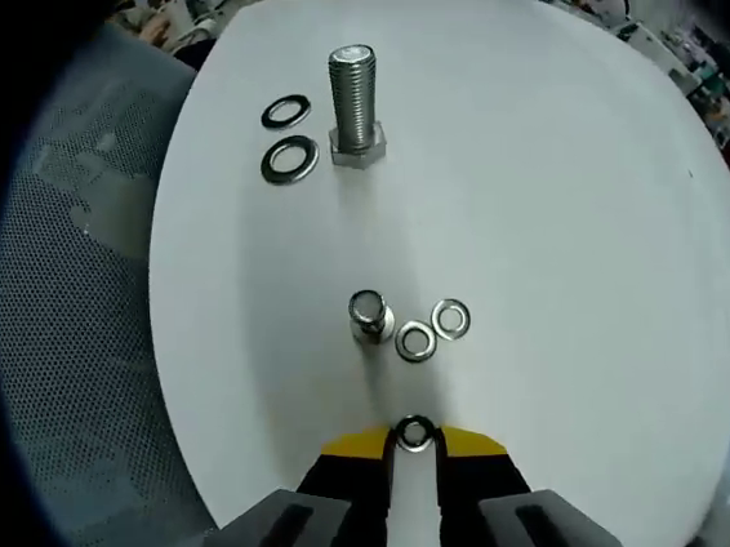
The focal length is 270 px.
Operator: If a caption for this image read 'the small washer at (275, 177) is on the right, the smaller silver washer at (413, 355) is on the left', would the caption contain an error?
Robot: yes
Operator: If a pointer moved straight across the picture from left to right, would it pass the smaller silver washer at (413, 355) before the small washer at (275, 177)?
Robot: no
